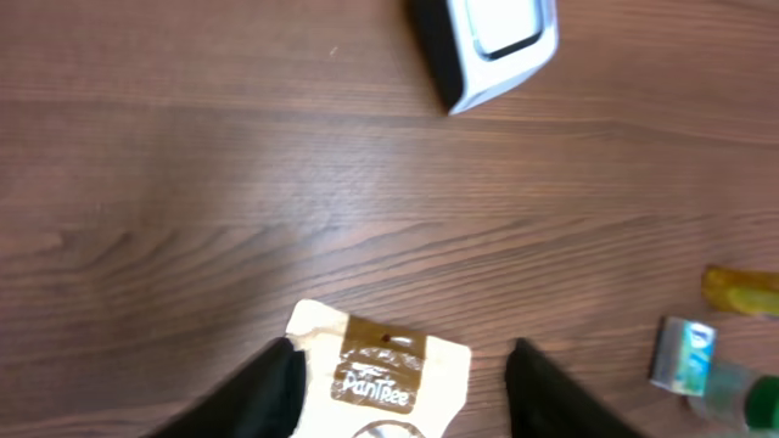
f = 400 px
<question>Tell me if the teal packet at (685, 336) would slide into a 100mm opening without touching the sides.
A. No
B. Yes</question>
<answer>B</answer>
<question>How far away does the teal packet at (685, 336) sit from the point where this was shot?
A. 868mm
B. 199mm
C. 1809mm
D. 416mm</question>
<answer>D</answer>
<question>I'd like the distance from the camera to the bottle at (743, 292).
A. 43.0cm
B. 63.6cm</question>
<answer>A</answer>
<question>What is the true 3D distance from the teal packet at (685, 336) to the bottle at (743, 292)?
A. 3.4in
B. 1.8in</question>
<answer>A</answer>
